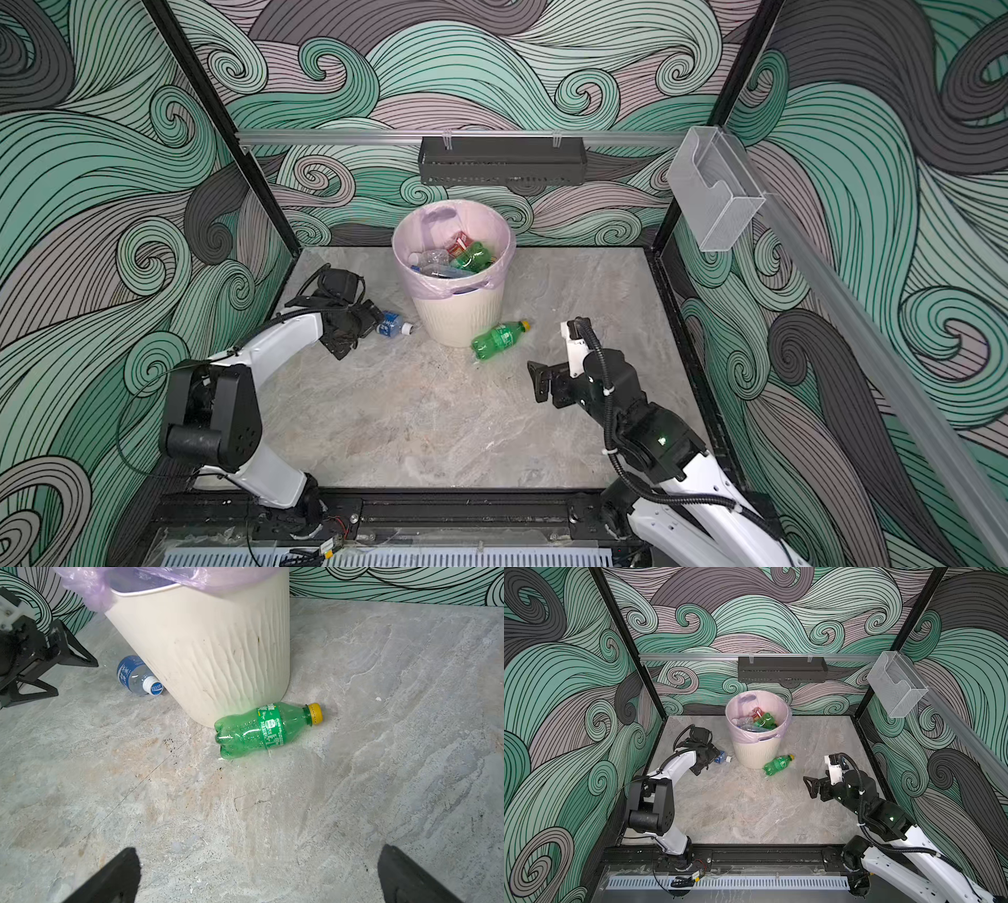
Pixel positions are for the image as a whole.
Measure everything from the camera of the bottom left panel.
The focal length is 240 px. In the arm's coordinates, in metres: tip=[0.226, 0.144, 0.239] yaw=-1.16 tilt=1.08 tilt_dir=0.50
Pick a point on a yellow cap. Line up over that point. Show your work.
Yellow cap: pixel (315, 714)
Spot straight below the gripper: (289, 887)
Error right in the image ≈ 0.059 m
Error up in the image ≈ 0.198 m
Image right, in the arm's axes = (cos(yaw), sin(yaw)) = (cos(-1.16), sin(-1.16)) = (0.399, -0.917)
Image up, in the arm's axes = (-sin(yaw), cos(yaw)) = (0.917, 0.399)
Move = error right × image right + error up × image up = 0.059 × (0.399, -0.917) + 0.198 × (0.917, 0.399) = (0.205, 0.025) m
Target = tip + move = (0.226, 0.144) + (0.205, 0.025) = (0.431, 0.169) m
Distance to move = √(0.205² + 0.025²) = 0.207 m
Lined up already (within 0.02 m)? 0.207 ≥ 0.02, so no
